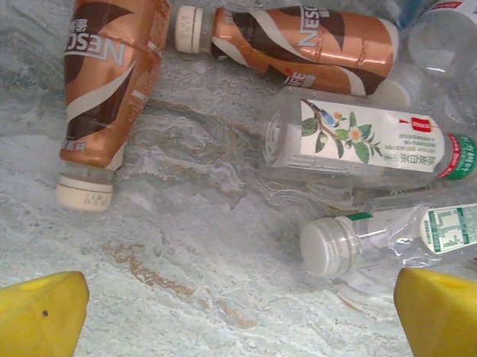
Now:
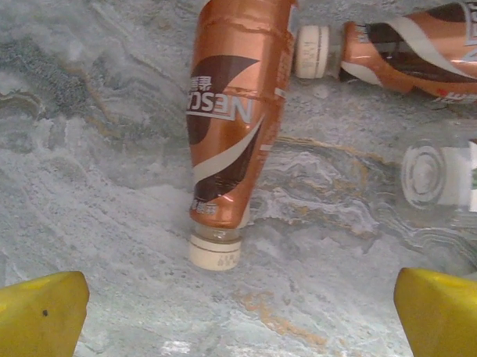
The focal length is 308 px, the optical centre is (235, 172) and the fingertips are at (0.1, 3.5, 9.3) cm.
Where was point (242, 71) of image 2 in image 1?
[117, 18]
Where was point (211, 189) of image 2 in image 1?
[82, 127]
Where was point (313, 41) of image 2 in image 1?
[188, 16]
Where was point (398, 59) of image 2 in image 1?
[256, 41]
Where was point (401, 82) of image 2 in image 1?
[260, 61]
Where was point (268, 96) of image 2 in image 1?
[141, 46]
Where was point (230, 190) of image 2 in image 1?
[100, 129]
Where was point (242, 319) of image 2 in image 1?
[110, 272]
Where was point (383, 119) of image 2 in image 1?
[251, 96]
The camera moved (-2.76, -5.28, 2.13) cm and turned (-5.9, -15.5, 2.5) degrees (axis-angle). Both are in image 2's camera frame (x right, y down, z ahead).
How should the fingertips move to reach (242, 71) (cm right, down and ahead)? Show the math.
Match in image 1: (117, 18)
Lens distortion: small
Without the rotation = (117, 18) rotated by (5.9, 15.5, -2.5) degrees = (195, -8)
Parallax in y = -8 - 71 = -79 px
Pixels from centre = -8 - 172 = -180 px
Depth = (focal length * move down - pixels from centre * move ahead) / parallax = (308 * (-5.28) - (-180) * 2.13) / (-79) = (-1626.24 - (-383.4)) / (-79) = -1242.84 / (-79) = 15.7 cm
Right of the camera = (x - centre x) * depth / focal length = (242 - 235) * 15.7 / 308 = 0.4 cm
Down from the camera = (y - centre y) * depth / focal length = (71 - 172) * 15.7 / 308 = -5.1 cm
Offset = (right, down, depth) - fingertips = (0.4, -5.1, 15.7) - (0.1, 3.5, 9.3) = (0.3, -8.6, 6.4) cm
Between the fingers? no
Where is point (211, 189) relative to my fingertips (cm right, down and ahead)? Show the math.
Match in image 1: (82, 127)
Lens distortion: small
Without the rotation = (82, 127) rotated by (5.9, 15.5, -2.5) degrees = (172, 104)
Parallax in y = 104 - 189 = -85 px
Pixels from centre = 104 - 172 = -68 px
Depth = (focal length * move down - pixels from centre * move ahead) / parallax = (308 * (-5.28) - (-68) * 2.13) / (-85) = (-1626.24 - (-144.84)) / (-85) = -1481.4 / (-85) = 17.4 cm
Right of the camera = (x - centre x) * depth / focal length = (211 - 235) * 17.4 / 308 = -1.4 cm
Down from the camera = (y - centre y) * depth / focal length = (189 - 172) * 17.4 / 308 = 1.0 cm
Offset = (right, down, depth) - fingertips = (-1.4, 1.0, 17.4) - (0.1, 3.5, 9.3) = (-1.5, -2.5, 8.1) cm
Between the fingers? no
